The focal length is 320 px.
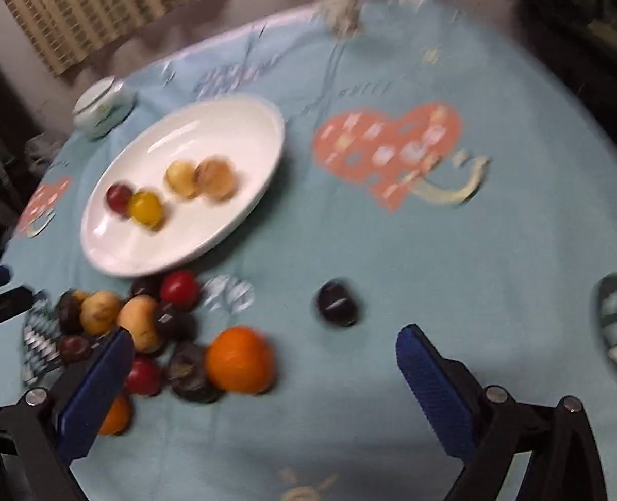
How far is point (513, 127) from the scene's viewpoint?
0.257m

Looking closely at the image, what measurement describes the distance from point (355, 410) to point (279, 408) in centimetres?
4.9

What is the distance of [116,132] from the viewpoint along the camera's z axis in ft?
1.563

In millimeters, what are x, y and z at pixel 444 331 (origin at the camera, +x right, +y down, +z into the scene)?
(90, 53, 191)

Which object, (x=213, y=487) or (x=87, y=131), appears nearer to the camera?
(x=213, y=487)

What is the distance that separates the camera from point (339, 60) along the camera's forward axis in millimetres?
407

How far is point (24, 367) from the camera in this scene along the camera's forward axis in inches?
9.63

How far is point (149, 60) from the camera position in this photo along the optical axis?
1.020m

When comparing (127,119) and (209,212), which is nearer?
(209,212)

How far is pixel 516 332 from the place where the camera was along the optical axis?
173 mm

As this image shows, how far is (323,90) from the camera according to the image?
0.371 meters

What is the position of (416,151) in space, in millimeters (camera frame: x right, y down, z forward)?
(103, -91, 276)

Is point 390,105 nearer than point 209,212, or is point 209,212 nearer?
point 209,212

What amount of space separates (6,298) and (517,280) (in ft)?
1.149

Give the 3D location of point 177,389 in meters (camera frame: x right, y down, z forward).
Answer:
(-0.088, 0.098, 0.191)

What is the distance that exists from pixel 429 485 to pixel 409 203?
207 mm

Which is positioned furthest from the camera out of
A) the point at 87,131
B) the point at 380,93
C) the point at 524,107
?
the point at 87,131

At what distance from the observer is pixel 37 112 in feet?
3.588

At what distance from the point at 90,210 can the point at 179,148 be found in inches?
5.50

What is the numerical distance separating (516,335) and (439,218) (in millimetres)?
109

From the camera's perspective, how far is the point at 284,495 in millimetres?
151

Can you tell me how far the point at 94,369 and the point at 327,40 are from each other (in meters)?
0.560

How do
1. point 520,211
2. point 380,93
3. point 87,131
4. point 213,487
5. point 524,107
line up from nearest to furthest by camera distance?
1. point 213,487
2. point 520,211
3. point 524,107
4. point 380,93
5. point 87,131
